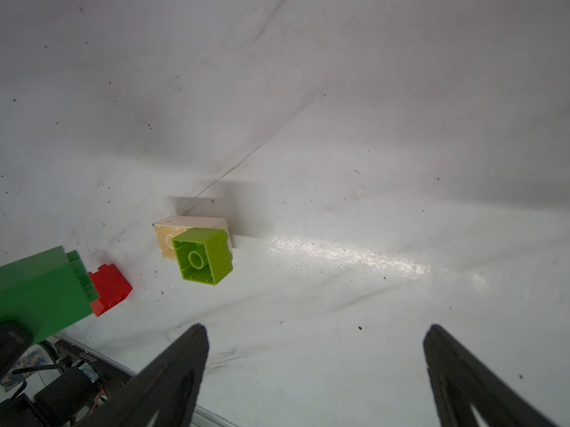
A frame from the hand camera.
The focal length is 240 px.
The lime-green plastic cube located at (202, 249) lies roughly 10.9 cm from the fingertips.
